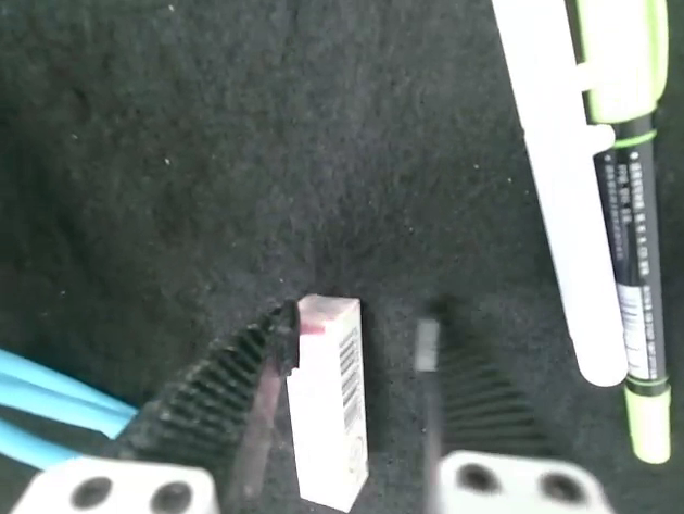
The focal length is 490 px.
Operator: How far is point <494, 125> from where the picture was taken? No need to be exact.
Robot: The depth is 112 mm.
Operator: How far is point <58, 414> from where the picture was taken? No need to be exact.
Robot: The depth is 143 mm.
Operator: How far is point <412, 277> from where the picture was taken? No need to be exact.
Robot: The depth is 129 mm.
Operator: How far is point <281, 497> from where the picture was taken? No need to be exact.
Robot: The depth is 163 mm.
